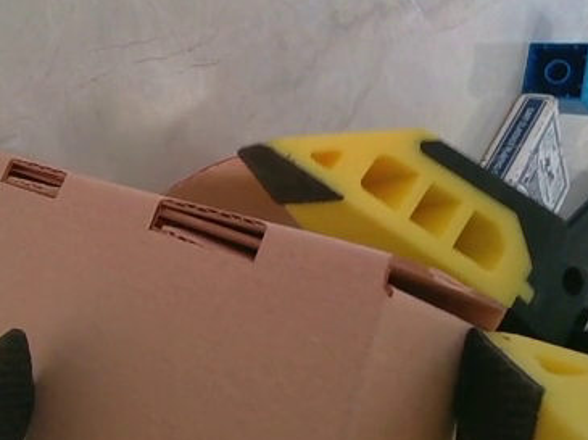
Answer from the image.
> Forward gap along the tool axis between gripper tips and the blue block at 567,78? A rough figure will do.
Approx. 25 cm.
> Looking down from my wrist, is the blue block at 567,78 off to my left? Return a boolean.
false
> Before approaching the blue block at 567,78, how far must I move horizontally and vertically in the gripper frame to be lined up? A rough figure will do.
18 cm right / 5 cm down.
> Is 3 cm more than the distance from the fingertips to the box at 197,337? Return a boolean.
true
